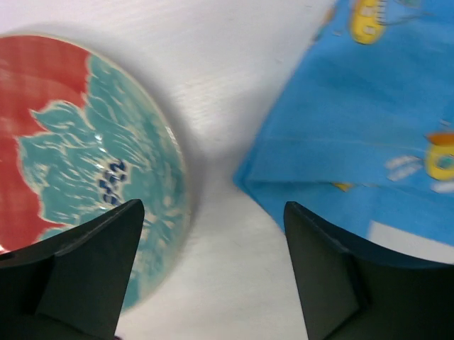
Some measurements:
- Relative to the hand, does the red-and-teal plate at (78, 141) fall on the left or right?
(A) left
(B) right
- A
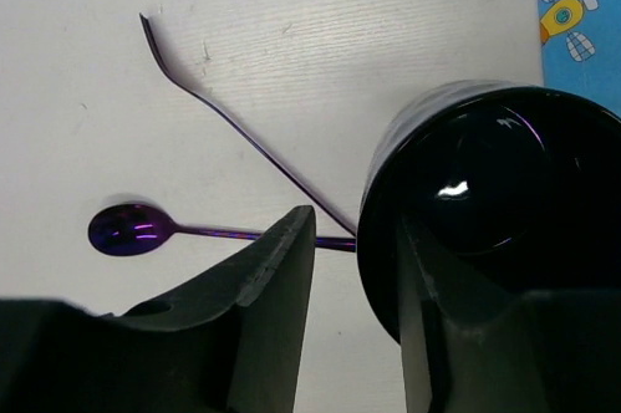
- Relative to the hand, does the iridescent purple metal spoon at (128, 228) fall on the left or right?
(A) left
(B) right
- A
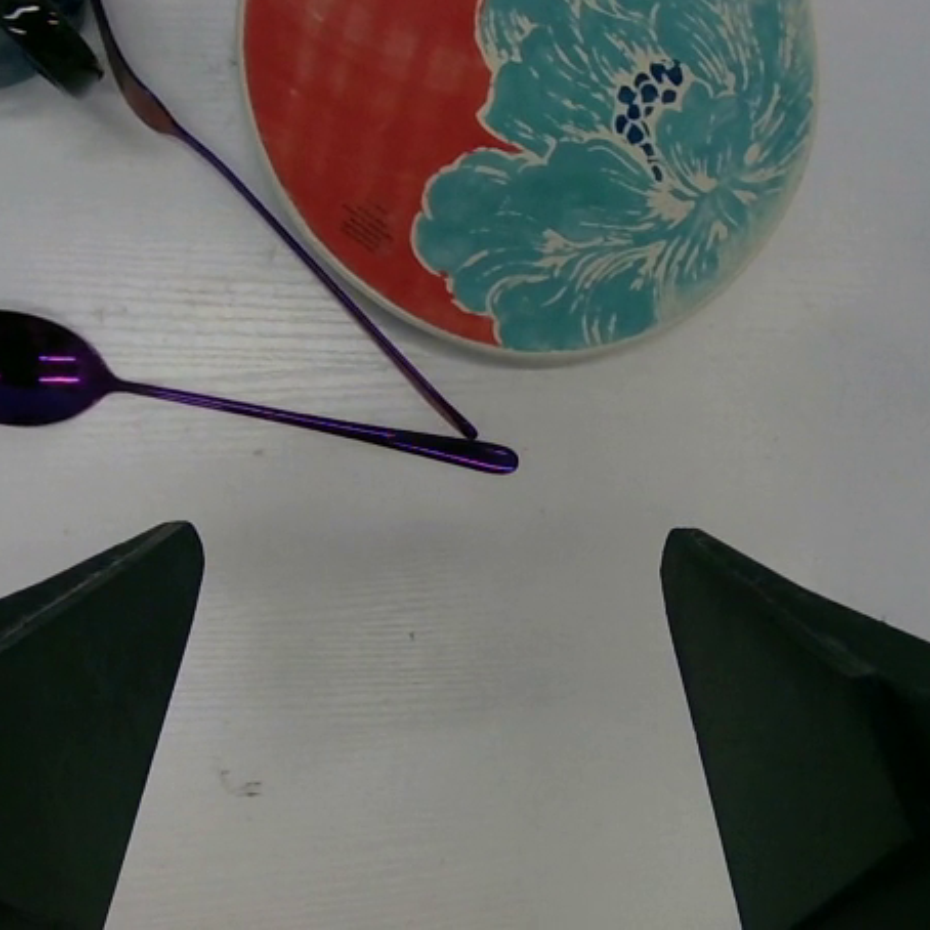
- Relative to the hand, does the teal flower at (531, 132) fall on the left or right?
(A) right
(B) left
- A
